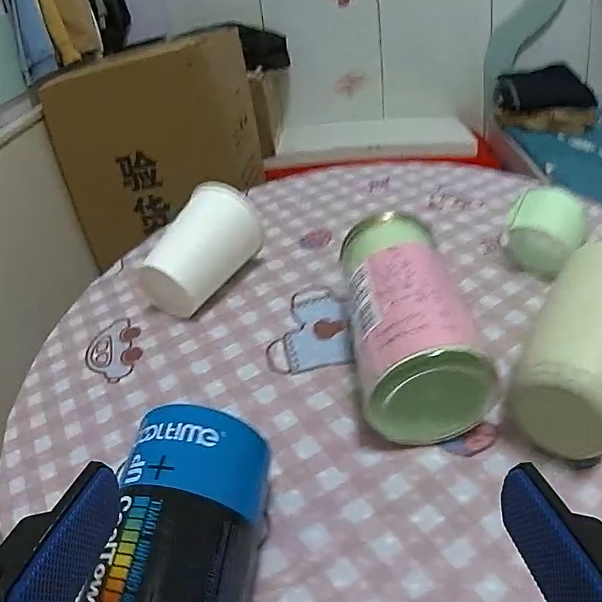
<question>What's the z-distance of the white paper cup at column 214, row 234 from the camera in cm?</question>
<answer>approx. 34.3 centimeters</answer>
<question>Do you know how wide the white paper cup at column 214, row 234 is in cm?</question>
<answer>approx. 6.2 centimeters</answer>
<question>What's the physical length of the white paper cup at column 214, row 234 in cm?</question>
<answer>approx. 10.6 centimeters</answer>
